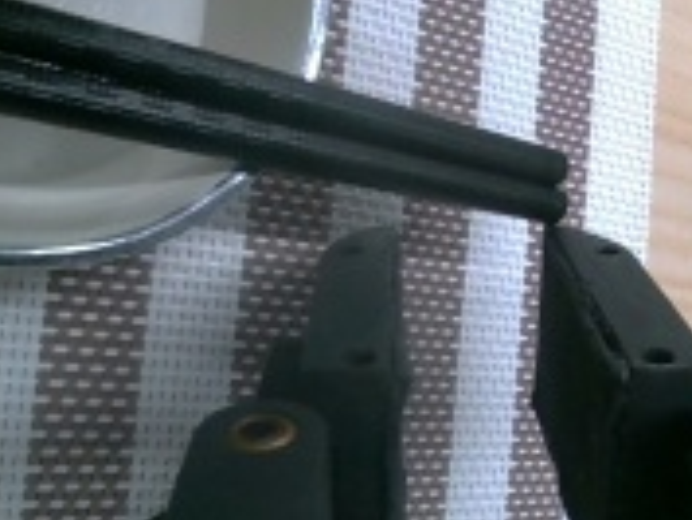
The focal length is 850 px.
Along the viewing direction, how far away is the point at (658, 455)?
7.3 centimetres.
What depth does the camera see the point at (5, 68) at?
6.1 centimetres.
Checking: how far is the point at (506, 365) from my camera right now?
12.7 centimetres.
How distant is the point at (619, 459) from the point at (662, 408)?
0.6 centimetres.
